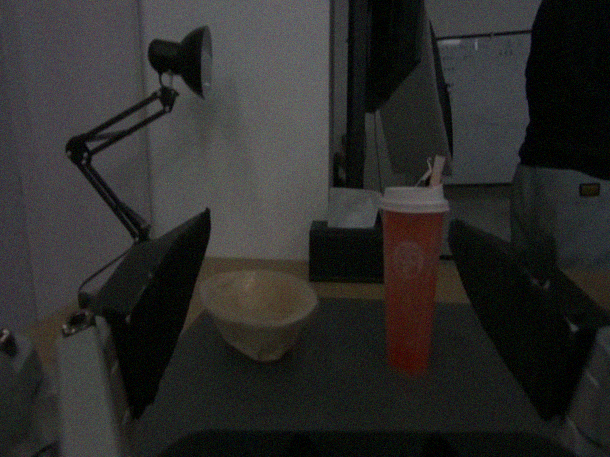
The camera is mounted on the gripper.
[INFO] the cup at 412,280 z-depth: 0.396 meters
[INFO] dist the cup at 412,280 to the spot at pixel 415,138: 1.599 meters
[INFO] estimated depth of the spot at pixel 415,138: 1.833 meters
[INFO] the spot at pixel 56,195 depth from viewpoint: 0.928 meters
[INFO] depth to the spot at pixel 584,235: 0.962 meters
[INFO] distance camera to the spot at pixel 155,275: 0.096 meters
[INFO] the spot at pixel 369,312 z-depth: 0.589 meters
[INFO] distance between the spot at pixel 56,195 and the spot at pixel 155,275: 1.094 meters
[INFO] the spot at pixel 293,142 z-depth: 0.865 meters
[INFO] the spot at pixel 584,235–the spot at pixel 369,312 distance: 0.861 meters
